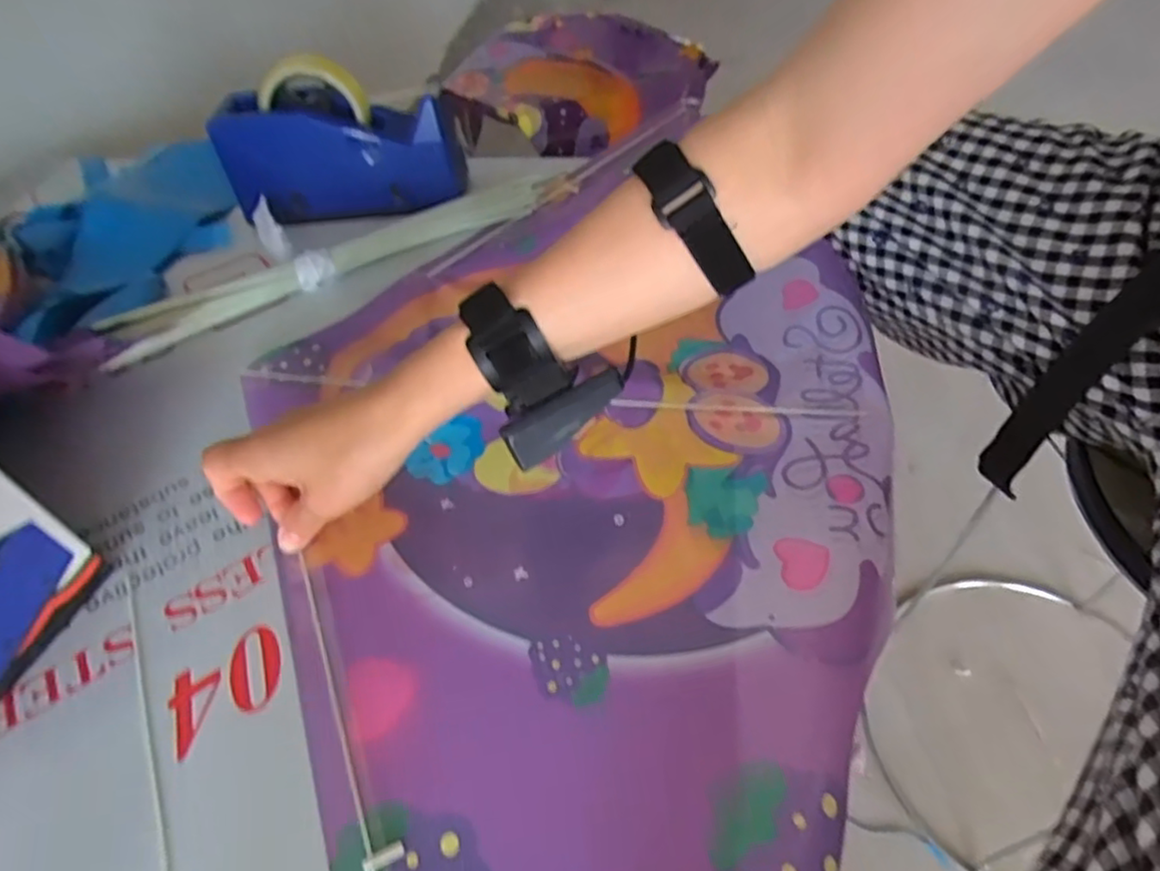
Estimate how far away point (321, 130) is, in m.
0.56
